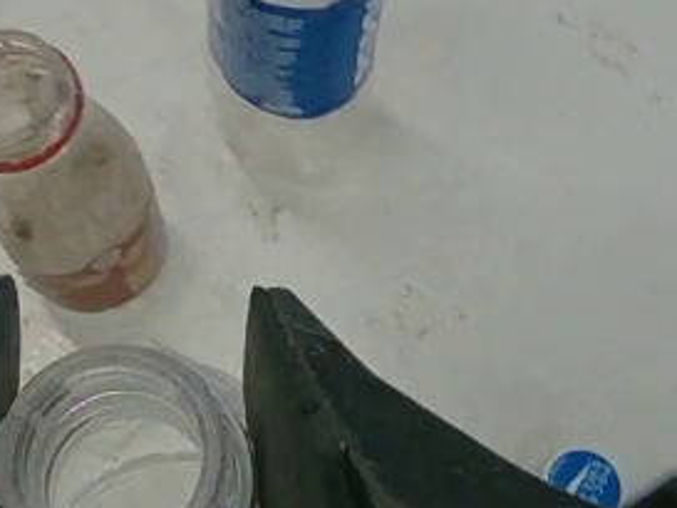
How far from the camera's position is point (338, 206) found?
0.435 metres

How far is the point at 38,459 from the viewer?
0.341 ft

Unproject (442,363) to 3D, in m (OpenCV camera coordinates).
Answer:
(0.037, 0.040, 0.419)

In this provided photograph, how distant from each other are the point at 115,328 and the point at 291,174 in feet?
0.308

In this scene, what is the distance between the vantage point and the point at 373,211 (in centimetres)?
43.6

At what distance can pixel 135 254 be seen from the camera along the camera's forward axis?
0.377 m

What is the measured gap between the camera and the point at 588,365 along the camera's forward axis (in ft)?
1.387

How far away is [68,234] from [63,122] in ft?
0.173

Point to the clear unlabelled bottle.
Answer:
[125,486]

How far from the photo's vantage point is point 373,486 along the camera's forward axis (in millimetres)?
82

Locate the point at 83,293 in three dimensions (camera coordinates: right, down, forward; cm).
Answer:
(-9.3, 1.5, 38.5)

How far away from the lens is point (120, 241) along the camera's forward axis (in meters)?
0.357

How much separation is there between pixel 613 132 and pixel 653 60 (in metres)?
0.037

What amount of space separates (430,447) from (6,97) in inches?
9.03

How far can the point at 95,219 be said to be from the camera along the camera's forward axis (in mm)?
334
